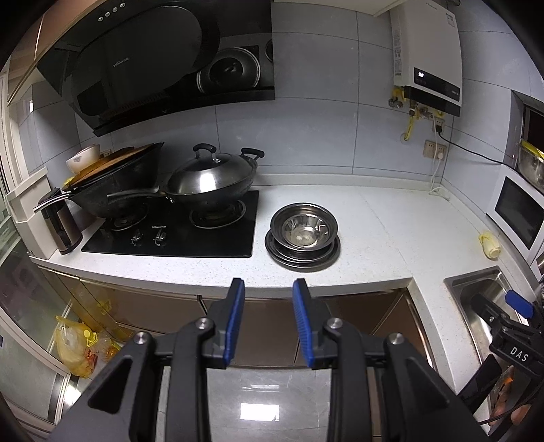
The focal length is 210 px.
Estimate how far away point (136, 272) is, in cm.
49.1
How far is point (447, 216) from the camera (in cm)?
66.7
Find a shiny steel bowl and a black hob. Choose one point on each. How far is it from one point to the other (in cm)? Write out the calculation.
Shiny steel bowl: pixel (301, 226), depth: about 57.9 cm
Black hob: pixel (184, 240), depth: about 59.7 cm
Gap across the image: about 35.0 cm
Depth gap = 59.7 - 57.9 = 1.8 cm
Distance = sqrt(gap across the image^2 + depth gap^2) = sqrt(35.0^2 + 1.8^2) = 35.0 cm
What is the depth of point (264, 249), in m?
0.561
